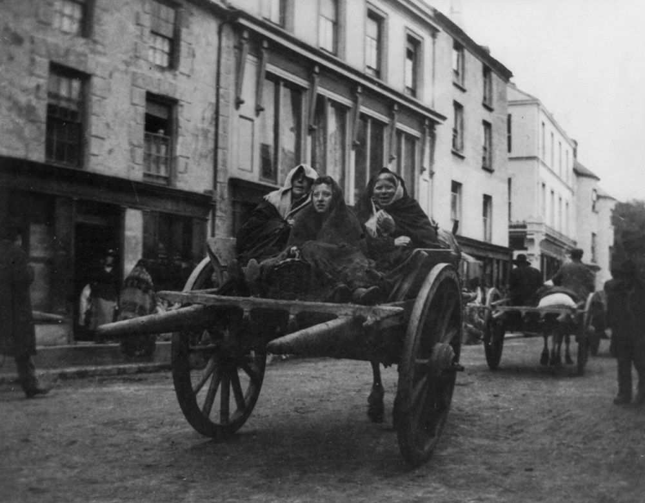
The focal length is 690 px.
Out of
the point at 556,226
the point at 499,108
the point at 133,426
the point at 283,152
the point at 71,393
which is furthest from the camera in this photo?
the point at 283,152

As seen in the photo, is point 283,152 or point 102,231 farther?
point 283,152

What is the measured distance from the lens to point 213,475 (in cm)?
392

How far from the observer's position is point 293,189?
5.48m

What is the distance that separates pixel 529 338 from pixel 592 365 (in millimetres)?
7226

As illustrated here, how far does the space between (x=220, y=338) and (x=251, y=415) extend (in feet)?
4.61

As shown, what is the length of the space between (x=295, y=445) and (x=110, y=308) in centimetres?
658

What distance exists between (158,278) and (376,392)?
722 centimetres

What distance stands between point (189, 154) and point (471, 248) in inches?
221

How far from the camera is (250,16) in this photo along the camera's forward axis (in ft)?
45.8

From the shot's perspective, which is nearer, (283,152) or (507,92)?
(507,92)

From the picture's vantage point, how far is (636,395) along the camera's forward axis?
21.2 ft

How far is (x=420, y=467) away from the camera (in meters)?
4.20

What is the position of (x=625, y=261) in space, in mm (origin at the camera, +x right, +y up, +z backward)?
(2545, -81, -5785)

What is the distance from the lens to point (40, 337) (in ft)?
33.0

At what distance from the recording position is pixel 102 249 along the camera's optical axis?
37.9ft

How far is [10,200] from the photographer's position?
29.2ft

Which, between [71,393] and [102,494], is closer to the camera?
[102,494]

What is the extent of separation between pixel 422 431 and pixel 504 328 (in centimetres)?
585

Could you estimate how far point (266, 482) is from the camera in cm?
379

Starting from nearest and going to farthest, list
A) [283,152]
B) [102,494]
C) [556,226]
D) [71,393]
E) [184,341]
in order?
[102,494] → [184,341] → [71,393] → [556,226] → [283,152]

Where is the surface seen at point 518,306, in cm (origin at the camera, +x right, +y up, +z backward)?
(282, -79, -990)

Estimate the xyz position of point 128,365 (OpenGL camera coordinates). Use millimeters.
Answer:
(-2536, -1489, -8977)
